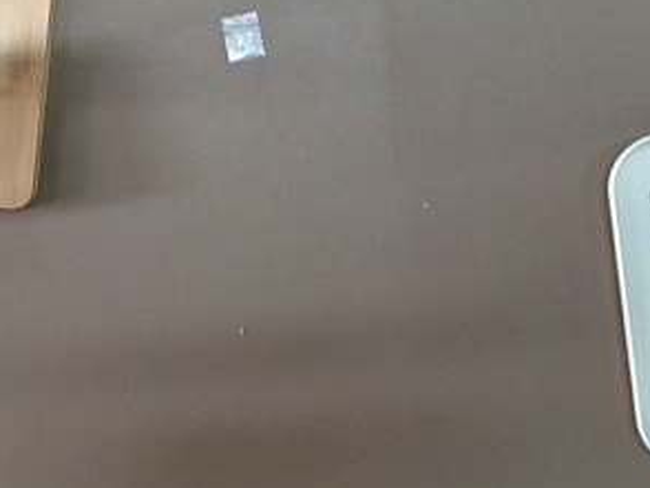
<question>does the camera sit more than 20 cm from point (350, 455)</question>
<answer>yes</answer>
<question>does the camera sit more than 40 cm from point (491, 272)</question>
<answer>yes</answer>
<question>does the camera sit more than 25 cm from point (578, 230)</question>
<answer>yes</answer>
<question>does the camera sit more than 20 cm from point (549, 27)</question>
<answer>yes</answer>
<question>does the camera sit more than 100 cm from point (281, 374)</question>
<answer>no</answer>
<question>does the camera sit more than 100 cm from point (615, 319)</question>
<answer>no</answer>
